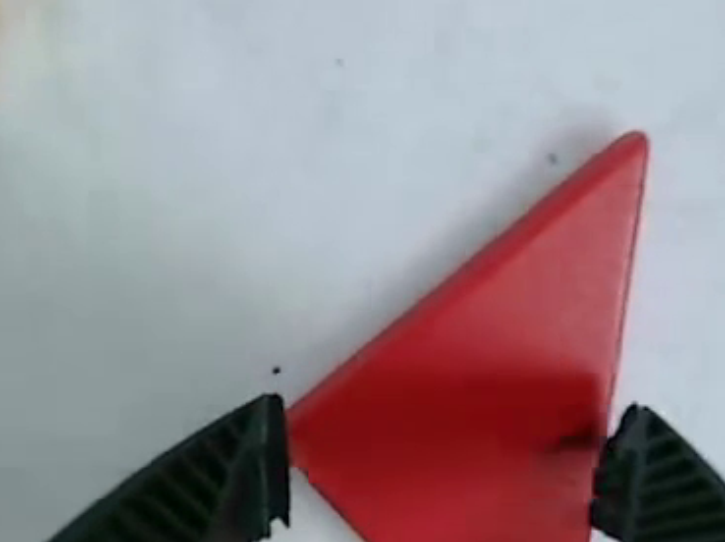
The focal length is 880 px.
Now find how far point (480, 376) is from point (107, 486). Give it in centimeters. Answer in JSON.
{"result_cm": 6.1}
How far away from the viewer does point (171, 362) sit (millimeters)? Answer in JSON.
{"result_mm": 135}
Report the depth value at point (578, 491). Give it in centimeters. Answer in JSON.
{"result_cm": 13.4}
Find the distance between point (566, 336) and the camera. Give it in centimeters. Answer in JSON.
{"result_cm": 12.9}
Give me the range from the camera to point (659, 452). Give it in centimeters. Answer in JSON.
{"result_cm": 11.2}
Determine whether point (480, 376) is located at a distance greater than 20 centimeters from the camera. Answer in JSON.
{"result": false}
